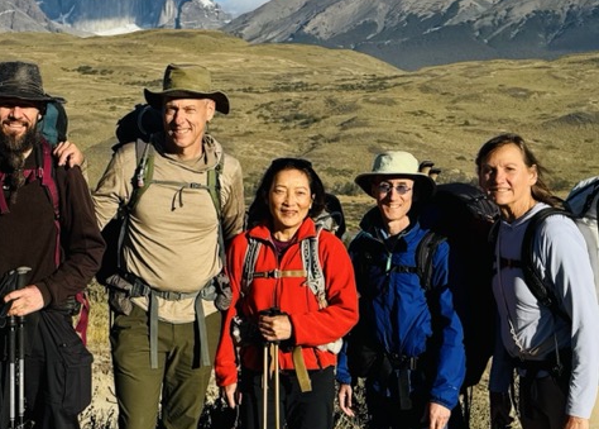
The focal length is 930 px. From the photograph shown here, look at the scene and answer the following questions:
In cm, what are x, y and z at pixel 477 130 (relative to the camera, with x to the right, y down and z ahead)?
(1440, -678, 7827)

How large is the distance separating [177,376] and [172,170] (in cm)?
96

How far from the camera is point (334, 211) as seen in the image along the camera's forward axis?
14.7 feet

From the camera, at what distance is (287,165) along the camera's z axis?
4296mm

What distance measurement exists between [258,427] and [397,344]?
77cm

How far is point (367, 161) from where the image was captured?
6078 centimetres

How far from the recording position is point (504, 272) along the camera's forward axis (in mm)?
3883

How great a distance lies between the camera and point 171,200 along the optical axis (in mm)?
4178

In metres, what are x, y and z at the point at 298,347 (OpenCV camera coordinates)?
(0.00, 0.60, 4.21)

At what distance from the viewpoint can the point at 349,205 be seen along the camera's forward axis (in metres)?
41.3

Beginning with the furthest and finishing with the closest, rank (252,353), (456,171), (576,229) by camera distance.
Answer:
(456,171) > (252,353) > (576,229)

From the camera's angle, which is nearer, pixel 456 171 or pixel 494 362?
pixel 494 362

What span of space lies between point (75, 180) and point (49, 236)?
271 mm

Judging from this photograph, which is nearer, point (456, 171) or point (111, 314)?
point (111, 314)

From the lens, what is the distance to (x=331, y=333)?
4131 millimetres

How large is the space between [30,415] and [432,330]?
6.12 feet

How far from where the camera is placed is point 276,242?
4320mm

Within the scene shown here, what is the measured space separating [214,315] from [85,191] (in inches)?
32.7

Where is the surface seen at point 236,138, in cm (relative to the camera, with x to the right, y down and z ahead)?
(-456, -547, 6710)

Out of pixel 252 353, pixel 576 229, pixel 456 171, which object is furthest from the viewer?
pixel 456 171

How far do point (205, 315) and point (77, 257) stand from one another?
0.66 metres

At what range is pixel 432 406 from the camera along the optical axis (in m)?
4.13
